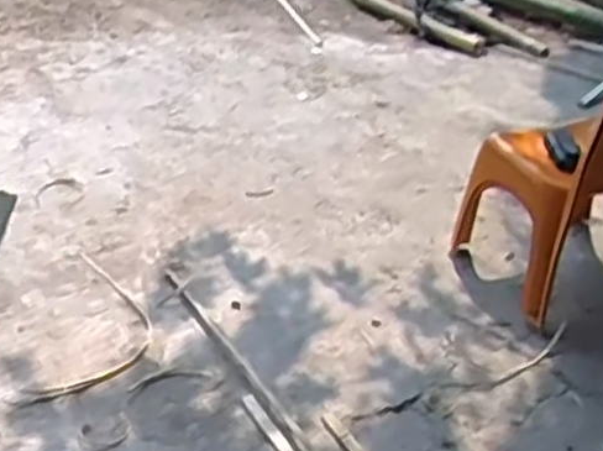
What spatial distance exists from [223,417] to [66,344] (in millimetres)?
304

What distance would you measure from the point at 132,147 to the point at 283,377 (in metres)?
0.913

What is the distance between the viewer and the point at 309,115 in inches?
94.34

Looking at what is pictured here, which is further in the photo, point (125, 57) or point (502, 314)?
point (125, 57)

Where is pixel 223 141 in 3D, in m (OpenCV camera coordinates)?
(-0.183, -0.197, 2.185)

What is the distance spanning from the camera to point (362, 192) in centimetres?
201.6

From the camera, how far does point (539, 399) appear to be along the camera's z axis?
136.7 centimetres

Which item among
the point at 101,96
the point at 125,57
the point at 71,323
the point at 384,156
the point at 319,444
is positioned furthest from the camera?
the point at 125,57

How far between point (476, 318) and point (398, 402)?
293mm

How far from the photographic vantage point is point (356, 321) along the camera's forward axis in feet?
5.034

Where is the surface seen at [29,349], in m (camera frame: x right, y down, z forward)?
(-0.411, 0.187, 1.396)

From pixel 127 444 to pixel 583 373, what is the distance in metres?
0.722

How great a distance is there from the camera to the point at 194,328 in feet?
4.813

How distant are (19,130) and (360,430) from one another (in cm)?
125.3

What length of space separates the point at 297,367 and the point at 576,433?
43.3 centimetres

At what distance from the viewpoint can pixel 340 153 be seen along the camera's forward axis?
7.103ft

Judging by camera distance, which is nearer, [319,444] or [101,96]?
[319,444]

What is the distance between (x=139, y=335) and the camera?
1.453 meters

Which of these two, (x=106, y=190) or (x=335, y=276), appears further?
(x=106, y=190)

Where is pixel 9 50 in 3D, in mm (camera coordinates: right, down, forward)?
(-843, -504, 2746)

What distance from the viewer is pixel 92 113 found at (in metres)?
2.276

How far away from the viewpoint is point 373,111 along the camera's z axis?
2.535 meters

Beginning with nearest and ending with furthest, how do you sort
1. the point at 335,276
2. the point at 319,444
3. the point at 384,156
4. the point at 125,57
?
the point at 319,444 < the point at 335,276 < the point at 384,156 < the point at 125,57
